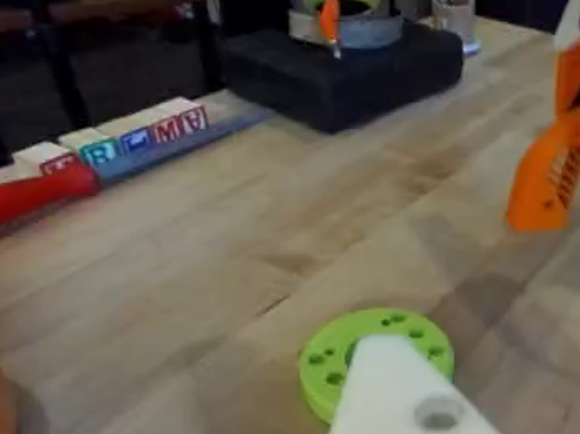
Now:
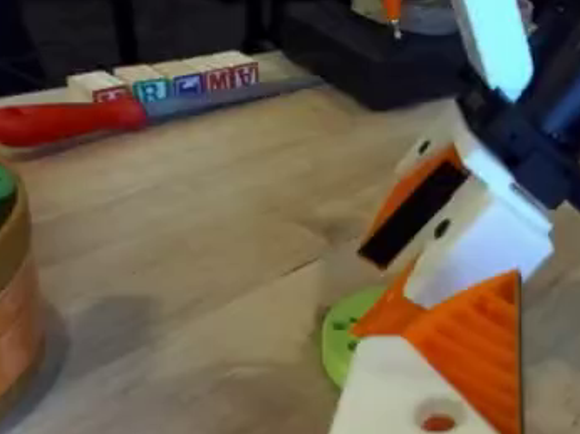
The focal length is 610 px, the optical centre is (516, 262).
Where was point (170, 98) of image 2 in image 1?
[120, 157]
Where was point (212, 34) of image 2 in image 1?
[167, 79]
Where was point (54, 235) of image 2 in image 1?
[20, 316]
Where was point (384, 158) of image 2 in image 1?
[345, 180]
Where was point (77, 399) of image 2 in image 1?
out of view
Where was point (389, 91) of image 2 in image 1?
[340, 112]
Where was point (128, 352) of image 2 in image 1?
[109, 423]
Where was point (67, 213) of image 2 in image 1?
[31, 292]
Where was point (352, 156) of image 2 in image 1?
[312, 184]
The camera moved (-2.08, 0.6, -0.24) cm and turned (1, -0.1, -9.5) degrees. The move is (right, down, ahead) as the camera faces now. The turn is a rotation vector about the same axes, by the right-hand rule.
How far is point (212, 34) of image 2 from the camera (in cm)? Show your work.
In image 1: (167, 79)
Lens distortion: small
With the camera's turn undone = (167, 79) rotated by (-1, 0.1, 9.5) degrees = (204, 36)
Parallax in x = 204 - 212 = -8 px, too small to triangulate
Estimated depth ≈ 264.3 cm
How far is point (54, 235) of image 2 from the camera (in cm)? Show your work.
In image 1: (20, 316)
Lens distortion: small
With the camera's turn undone = (20, 316) rotated by (-1, 0.1, 9.5) degrees = (19, 244)
Parallax in x = 19 - 54 = -35 px
Pixels from centre = 19 - 516 = -497 px
Depth = (focal length * move right - pixels from centre * move ahead) / parallax = (610 * (-2.08) - (-497) * (-0.24)) / (-35) = (-1268.8 - 119.28) / (-35) = -1388.08 / (-35) = 39.7 cm
